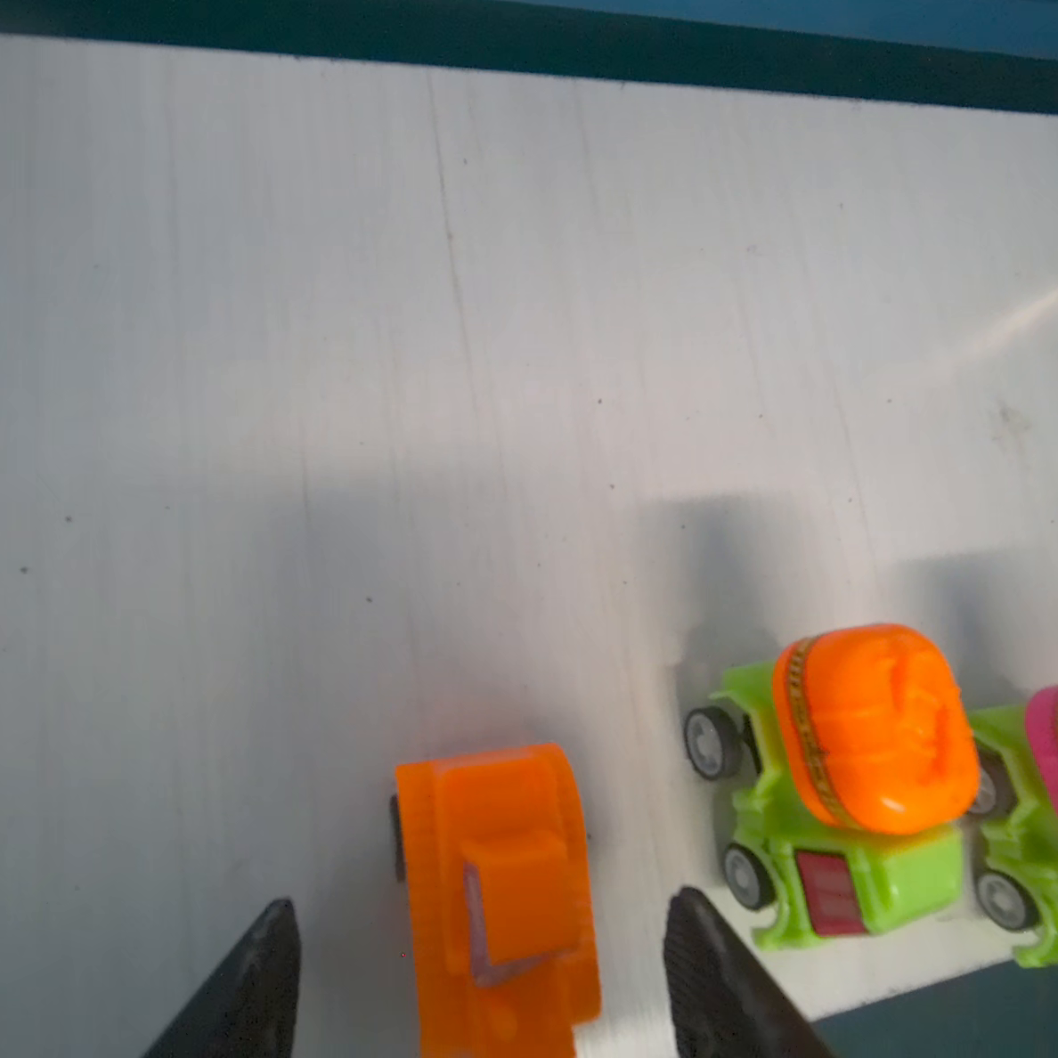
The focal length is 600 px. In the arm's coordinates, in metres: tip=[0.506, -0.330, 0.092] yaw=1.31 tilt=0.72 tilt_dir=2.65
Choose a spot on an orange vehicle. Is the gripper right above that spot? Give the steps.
Orange vehicle: at (497, 878)
Spot straight below the gripper: (473, 926)
Error right in the picture ≈ -0.002 m
Error up in the picture ≈ 0.011 m
Picture right, in the arm's axes = (cos(yaw), sin(yaw)) = (cos(1.31), sin(1.31)) = (0.258, 0.966)
Picture up, in the arm's axes = (-sin(yaw), cos(yaw)) = (-0.966, 0.258)
Move = error right × picture right + error up × picture up = -0.002 × (0.258, 0.966) + 0.011 × (-0.966, 0.258) = (-0.011, 0.001) m
Goal = tip + move = (0.506, -0.330) + (-0.011, 0.001) = (0.495, -0.329) m
Distance to move = √((-0.011)² + 0.001²) = 0.011 m
Lined up (within 0.02 m)? 0.011 < 0.02, so yes
